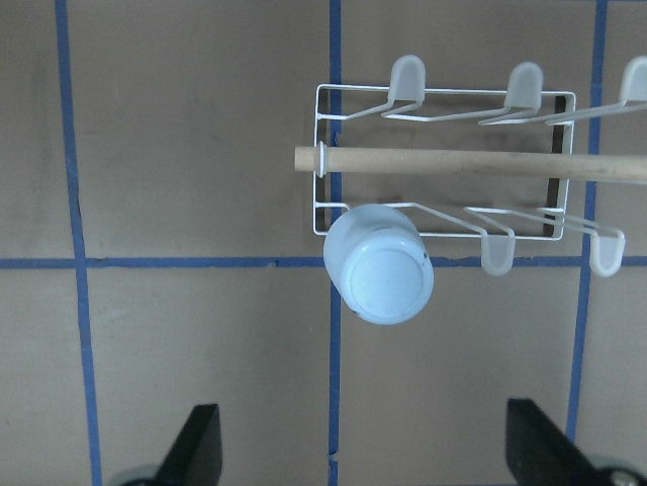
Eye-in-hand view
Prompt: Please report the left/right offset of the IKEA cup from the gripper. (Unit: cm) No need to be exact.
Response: 2 centimeters right

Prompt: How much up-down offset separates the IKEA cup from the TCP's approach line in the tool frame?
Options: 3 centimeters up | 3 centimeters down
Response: 3 centimeters up

